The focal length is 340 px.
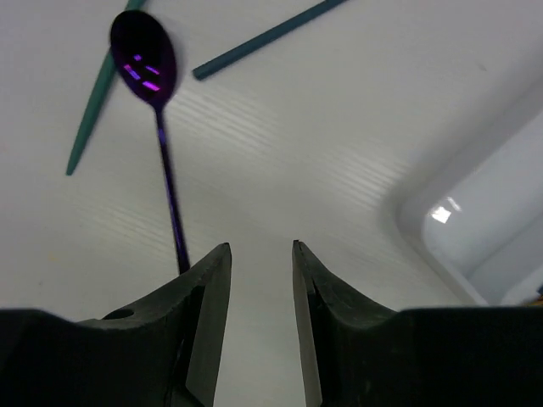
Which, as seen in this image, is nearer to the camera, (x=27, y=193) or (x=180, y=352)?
(x=180, y=352)

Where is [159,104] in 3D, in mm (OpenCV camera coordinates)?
(-75, -67, 221)

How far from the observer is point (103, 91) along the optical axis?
221mm

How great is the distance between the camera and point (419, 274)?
0.235 metres

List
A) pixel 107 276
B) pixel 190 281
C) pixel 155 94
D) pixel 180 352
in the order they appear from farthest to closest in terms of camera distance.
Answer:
pixel 107 276 > pixel 155 94 > pixel 190 281 > pixel 180 352

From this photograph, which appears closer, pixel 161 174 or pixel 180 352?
pixel 180 352

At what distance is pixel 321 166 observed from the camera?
227mm

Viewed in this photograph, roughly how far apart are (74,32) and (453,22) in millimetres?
248

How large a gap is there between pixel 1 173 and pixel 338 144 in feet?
0.767

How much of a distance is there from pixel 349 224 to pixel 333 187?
0.028 metres

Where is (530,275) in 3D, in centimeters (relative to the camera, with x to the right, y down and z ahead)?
(17.8, 4.8, 22.9)

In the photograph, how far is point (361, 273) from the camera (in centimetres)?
23.6

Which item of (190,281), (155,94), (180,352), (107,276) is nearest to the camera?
(180,352)

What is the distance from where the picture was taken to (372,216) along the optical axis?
23.1 cm

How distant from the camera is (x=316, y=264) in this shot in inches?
4.48

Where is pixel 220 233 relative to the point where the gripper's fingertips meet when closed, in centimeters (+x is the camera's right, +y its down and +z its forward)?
(-3.2, 0.0, 8.5)

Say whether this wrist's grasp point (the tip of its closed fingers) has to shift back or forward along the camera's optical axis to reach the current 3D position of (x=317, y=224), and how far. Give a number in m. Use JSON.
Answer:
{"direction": "forward", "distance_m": 0.083}

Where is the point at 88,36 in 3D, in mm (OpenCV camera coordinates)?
(-122, -112, 219)

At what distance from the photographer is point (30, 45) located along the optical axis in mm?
221

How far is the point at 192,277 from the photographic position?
0.102 metres

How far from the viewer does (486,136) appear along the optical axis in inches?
8.60

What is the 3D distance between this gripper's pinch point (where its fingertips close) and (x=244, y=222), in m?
0.085

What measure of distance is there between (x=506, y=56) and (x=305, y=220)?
0.557 feet

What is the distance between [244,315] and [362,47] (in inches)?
7.85

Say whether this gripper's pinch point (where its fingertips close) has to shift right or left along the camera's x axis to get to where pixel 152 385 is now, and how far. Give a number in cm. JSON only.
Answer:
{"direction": "left", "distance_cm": 1.7}
